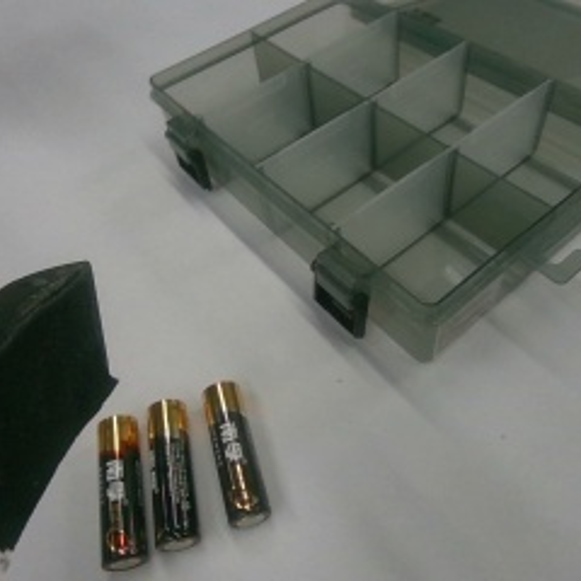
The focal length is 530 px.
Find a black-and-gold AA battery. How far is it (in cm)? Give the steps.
Location: (245, 502)
Edges: (216, 383), (251, 524)
Apparent span = √((251 - 216)² + (524 - 383)²) = 145 px
Physical span ≈ 5.0 cm
Depth = focal length · physical span / apparent span = 530 · 5.0 / 145 = 18.3 cm
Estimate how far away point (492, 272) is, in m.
0.179
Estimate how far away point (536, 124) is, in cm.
24.2
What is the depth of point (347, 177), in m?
0.255
